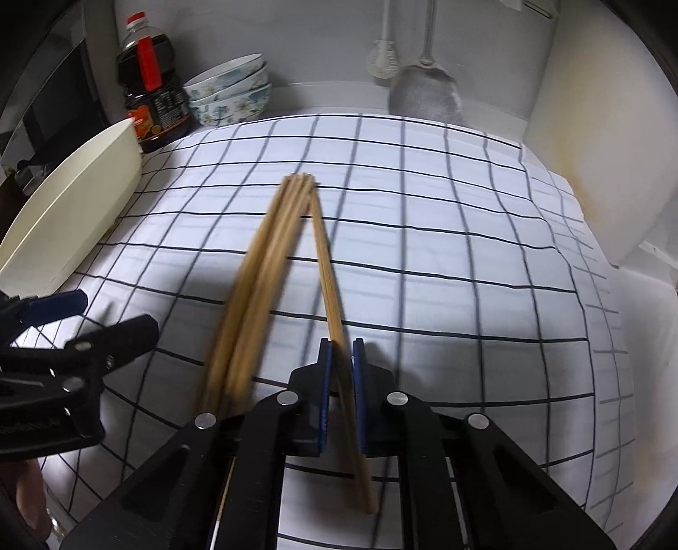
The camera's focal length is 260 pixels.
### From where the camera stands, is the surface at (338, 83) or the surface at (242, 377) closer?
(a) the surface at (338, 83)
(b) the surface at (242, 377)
b

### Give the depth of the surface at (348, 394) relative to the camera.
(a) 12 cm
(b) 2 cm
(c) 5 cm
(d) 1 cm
a

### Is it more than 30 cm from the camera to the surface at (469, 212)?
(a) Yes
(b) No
b

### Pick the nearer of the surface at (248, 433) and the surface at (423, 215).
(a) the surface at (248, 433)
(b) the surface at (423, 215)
a

